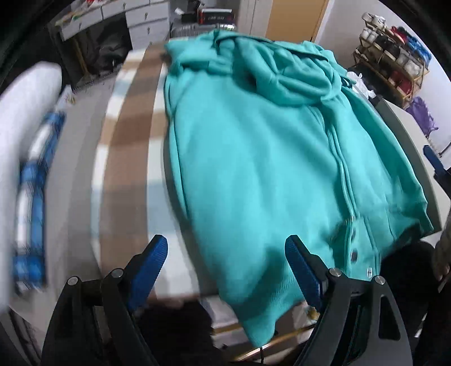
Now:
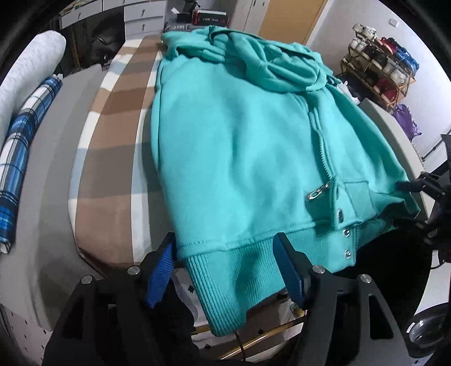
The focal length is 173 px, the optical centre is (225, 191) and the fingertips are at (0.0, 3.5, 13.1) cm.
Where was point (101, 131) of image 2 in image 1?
[112, 168]
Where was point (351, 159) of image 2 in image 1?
[370, 179]
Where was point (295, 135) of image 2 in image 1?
[314, 156]
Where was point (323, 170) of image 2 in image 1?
[343, 202]
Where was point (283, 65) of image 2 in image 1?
[295, 76]
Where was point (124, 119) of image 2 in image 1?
[134, 152]
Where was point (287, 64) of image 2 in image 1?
[298, 74]
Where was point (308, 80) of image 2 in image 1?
[322, 91]
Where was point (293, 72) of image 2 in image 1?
[306, 83]
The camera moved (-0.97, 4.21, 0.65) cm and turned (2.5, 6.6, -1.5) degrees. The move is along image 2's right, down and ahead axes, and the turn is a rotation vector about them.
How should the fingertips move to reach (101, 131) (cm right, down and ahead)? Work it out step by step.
In image 1: (112, 168)
Lens distortion: too large to triangulate
Depth ≈ 14.4 cm
Right of the camera ≈ -13.5 cm
Down from the camera ≈ -6.6 cm
Offset = (right, down, depth) − fingertips = (-13.5, -6.6, 14.4) − (0.0, 3.5, 13.1) = (-13.5, -10.1, 1.3) cm
If I closed now, would that point be between the fingertips? no
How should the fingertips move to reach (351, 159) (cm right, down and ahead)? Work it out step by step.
In image 1: (370, 179)
Lens distortion: too large to triangulate
Depth ≈ 18.0 cm
Right of the camera ≈ 16.4 cm
Down from the camera ≈ -4.2 cm
Offset = (right, down, depth) − fingertips = (16.4, -4.2, 18.0) − (0.0, 3.5, 13.1) = (16.4, -7.7, 4.9) cm
If I closed now, would that point be between the fingertips? no
